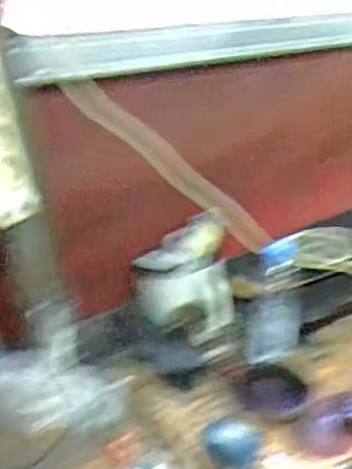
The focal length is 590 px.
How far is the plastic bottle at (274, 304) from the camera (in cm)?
111.3
